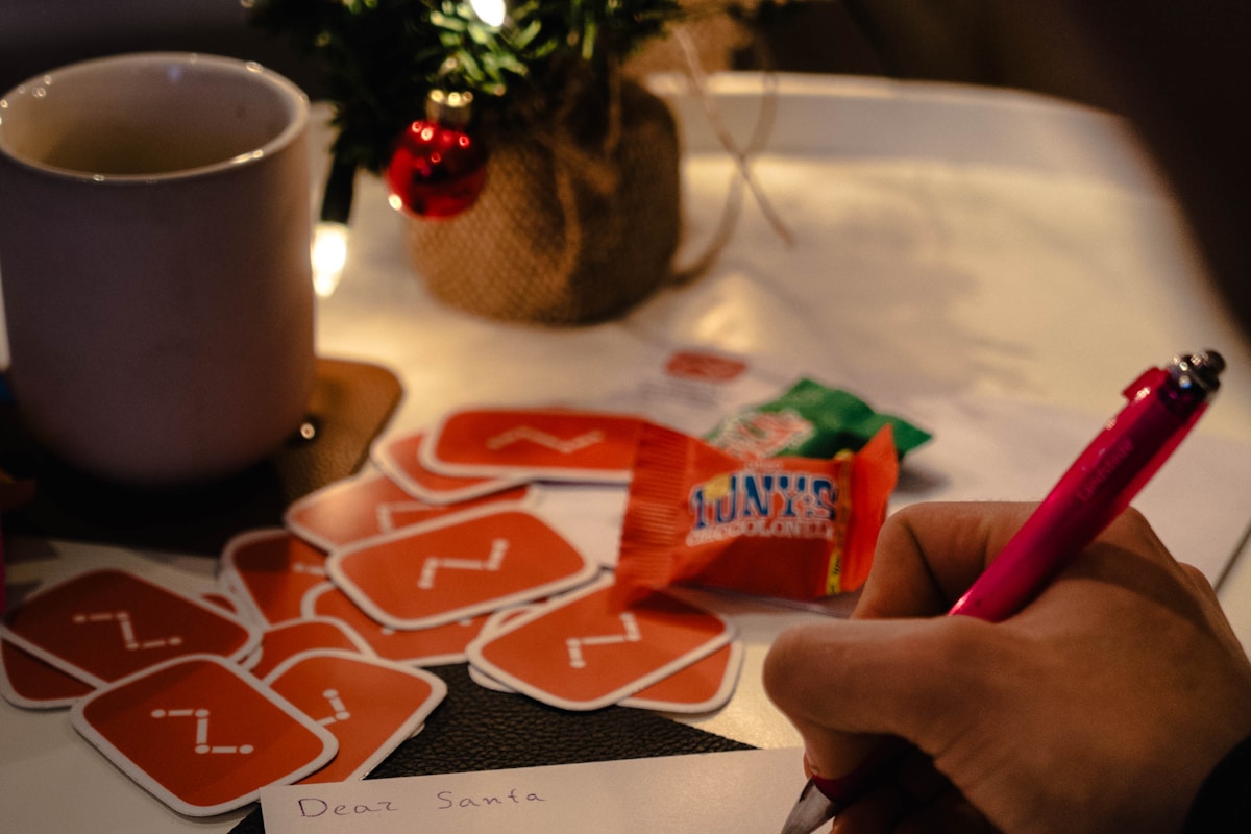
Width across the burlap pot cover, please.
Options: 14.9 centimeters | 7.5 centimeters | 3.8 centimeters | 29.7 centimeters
7.5 centimeters
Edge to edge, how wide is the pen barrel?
1.2 centimeters.
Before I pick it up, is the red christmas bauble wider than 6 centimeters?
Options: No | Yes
No
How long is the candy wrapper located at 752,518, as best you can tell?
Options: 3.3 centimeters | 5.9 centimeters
5.9 centimeters
